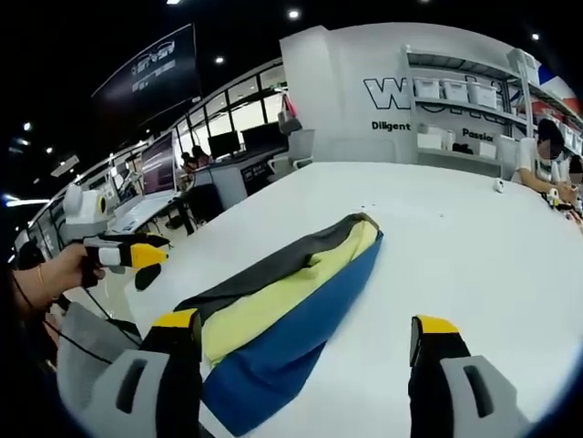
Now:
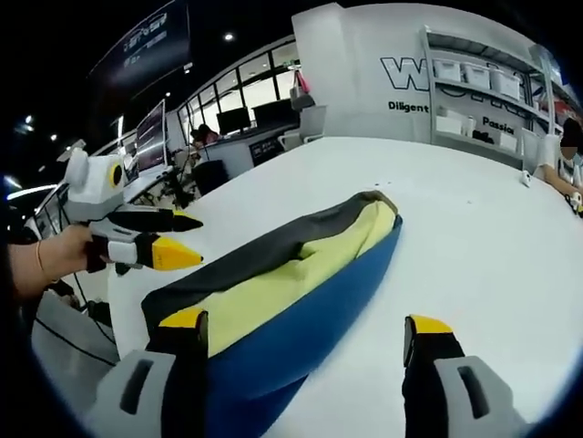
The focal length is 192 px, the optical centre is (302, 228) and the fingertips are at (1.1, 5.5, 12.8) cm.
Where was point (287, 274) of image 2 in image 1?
[301, 277]
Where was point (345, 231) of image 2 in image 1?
[340, 245]
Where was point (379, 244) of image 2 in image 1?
[366, 252]
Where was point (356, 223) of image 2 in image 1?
[348, 238]
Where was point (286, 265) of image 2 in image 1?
[299, 271]
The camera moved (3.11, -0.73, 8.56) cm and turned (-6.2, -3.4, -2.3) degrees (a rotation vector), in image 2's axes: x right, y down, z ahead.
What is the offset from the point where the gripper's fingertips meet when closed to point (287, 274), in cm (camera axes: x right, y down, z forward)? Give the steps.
In image 1: (301, 277)
Lens distortion: small
Corrected for the turn = (301, 277) rotated by (6.2, 3.4, 2.3) degrees = (311, 256)
Shift in x = 311 − 287 = 24 px
Pixels from centre = 311 − 302 = 9 px
Depth = (focal length × move right − pixels from centre × move ahead) / shift = (192 × 3.11 − 9 × 8.56) / 24 = (597.12 − 77.04) / 24 = 520.08 / 24 = 21.7 cm
Right of the camera = (x − centre x) × depth / focal length = (287 − 302) × 21.7 / 192 = -1.7 cm
Down from the camera = (y − centre y) × depth / focal length = (274 − 228) × 21.7 / 192 = 5.2 cm
Offset = (right, down, depth) − fingertips = (-1.7, 5.2, 21.7) − (1.1, 5.5, 12.8) = (-2.8, -0.3, 8.9) cm
Between the fingers? no
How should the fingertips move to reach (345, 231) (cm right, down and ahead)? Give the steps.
In image 1: (340, 245)
Lens distortion: small
Corrected for the turn = (340, 245) rotated by (6.2, 3.4, 2.3) degrees = (352, 226)
Shift in x = 352 − 345 = 7 px, too small to triangulate
Estimated depth ≈ 28.1 cm
Right of the camera = (x − centre x) × depth / focal length = (345 − 302) × 28.1 / 192 = 6.3 cm
Down from the camera = (y − centre y) × depth / focal length = (231 − 228) × 28.1 / 192 = 0.4 cm
Offset = (right, down, depth) − fingertips = (6.3, 0.4, 28.1) − (1.1, 5.5, 12.8) = (5.2, -5.1, 15.3) cm
Between the fingers? no
